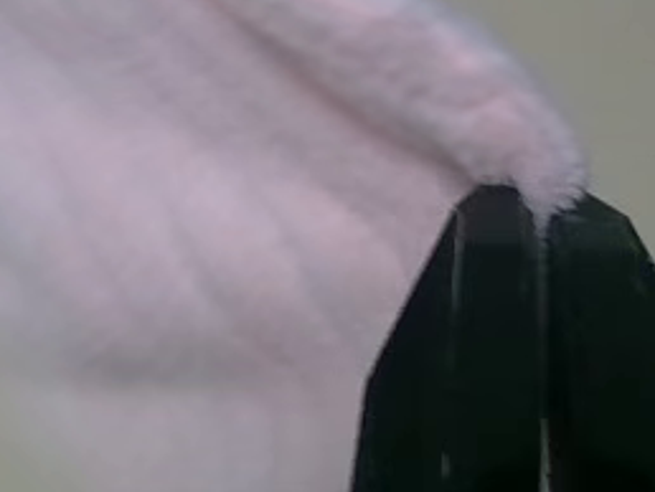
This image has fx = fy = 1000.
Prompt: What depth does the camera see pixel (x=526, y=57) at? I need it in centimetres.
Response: 26.3 cm.

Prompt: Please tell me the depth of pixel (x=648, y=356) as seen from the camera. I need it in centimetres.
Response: 9.0 cm.

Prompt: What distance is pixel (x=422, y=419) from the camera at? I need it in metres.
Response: 0.087 m.

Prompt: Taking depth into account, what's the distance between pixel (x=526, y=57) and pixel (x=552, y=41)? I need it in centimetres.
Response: 1.0 cm.

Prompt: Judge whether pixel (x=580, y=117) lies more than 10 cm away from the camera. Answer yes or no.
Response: Yes.

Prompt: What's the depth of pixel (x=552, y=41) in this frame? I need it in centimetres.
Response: 26.6 cm.

